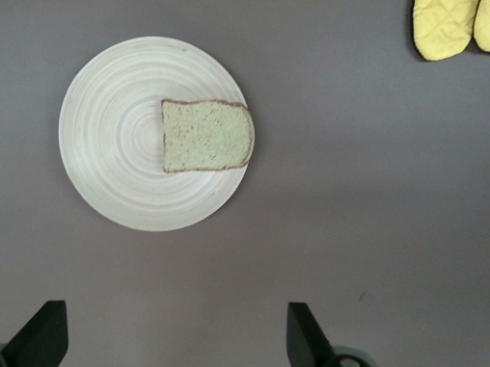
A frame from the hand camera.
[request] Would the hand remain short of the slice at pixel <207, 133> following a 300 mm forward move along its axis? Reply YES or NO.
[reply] YES
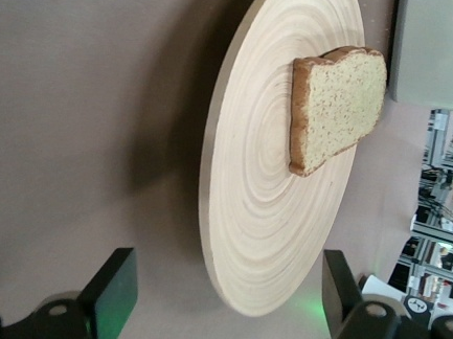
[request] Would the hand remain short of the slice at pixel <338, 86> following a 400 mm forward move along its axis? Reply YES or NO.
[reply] NO
